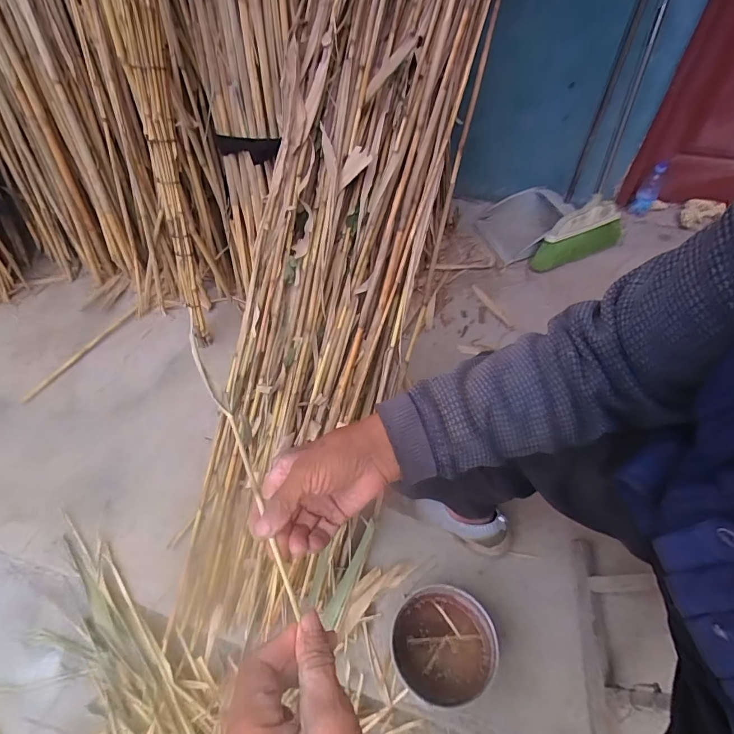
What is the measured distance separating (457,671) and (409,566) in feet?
0.579

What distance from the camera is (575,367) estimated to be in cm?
37.1

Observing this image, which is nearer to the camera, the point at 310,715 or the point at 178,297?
the point at 310,715

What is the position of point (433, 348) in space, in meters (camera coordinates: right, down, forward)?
(0.179, -0.049, 1.167)

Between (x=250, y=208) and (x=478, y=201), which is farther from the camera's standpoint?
(x=478, y=201)

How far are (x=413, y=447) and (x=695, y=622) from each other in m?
0.217

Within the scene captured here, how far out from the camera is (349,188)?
606mm

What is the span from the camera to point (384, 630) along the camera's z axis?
736 mm

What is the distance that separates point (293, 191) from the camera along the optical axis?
62.8cm

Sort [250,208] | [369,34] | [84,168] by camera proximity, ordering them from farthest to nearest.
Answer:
[84,168] > [250,208] > [369,34]

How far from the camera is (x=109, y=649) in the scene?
739mm

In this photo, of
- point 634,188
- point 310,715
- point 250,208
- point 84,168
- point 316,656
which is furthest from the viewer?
point 634,188

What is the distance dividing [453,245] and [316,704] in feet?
4.399

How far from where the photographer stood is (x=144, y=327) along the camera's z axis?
3.953ft

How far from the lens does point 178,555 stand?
2.648ft

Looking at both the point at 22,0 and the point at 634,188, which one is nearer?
the point at 22,0

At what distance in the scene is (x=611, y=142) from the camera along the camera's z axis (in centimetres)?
120.4

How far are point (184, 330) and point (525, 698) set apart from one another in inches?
44.71

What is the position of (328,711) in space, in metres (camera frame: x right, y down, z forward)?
(-0.021, 0.193, 0.242)

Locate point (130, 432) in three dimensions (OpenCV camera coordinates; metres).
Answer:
(-0.541, 0.151, 0.990)

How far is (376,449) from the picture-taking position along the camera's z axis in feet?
1.189

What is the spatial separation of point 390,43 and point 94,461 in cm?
96.5

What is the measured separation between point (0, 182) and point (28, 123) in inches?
9.73
